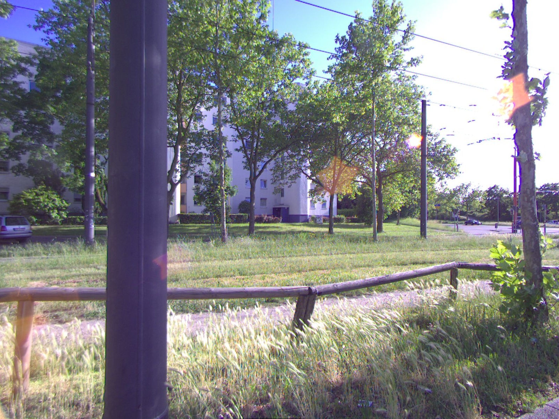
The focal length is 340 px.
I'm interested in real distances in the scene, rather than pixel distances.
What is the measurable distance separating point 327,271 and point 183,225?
2631 centimetres

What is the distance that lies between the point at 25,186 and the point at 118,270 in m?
36.5

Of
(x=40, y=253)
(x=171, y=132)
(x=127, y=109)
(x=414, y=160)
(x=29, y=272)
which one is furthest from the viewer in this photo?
(x=414, y=160)

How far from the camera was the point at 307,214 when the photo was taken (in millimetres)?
53007

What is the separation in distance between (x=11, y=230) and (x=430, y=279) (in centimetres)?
1970

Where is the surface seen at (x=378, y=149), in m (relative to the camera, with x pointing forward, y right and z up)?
(33.67, 9.61, 5.56)

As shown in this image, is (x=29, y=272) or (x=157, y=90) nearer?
(x=157, y=90)

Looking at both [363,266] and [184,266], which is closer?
[184,266]

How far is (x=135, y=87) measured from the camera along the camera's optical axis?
1796 millimetres

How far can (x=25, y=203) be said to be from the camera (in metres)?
31.5

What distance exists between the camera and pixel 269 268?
8773mm

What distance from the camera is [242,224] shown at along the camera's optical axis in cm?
3635

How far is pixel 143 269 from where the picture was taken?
781 cm

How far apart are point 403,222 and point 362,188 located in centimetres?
1079

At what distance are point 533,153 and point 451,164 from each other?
31.1 meters

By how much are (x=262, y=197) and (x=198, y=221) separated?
56.8 ft

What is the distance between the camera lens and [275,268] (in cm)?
867

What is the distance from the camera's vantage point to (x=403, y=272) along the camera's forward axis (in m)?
7.98

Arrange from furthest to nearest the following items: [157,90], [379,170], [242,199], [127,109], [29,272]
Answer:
[242,199], [379,170], [29,272], [157,90], [127,109]

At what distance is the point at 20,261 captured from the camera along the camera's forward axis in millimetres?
9110

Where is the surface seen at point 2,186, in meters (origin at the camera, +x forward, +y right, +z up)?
(34.44, -28.16, 2.22)

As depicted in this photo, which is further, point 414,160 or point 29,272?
point 414,160

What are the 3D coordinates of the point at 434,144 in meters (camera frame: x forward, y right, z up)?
(31.16, 13.89, 5.58)
